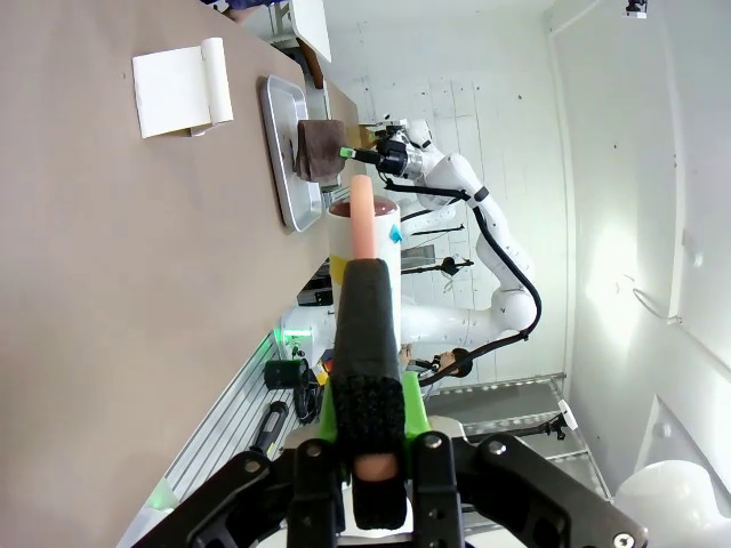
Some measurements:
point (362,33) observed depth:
3.6 meters
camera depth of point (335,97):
2.3 meters
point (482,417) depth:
4.3 meters
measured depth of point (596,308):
3.4 meters
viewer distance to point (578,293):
3.9 meters
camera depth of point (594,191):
3.2 meters
